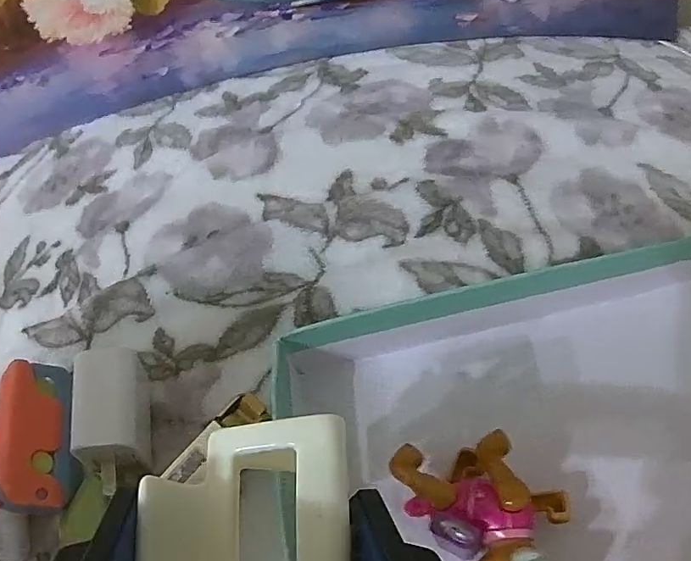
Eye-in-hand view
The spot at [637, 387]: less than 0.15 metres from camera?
no
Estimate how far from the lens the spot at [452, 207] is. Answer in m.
0.26 metres
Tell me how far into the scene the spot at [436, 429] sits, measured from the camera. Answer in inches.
8 inches
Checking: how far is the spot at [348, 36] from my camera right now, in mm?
343 millimetres
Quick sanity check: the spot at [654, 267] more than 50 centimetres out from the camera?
no
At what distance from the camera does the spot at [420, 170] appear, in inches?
11 inches
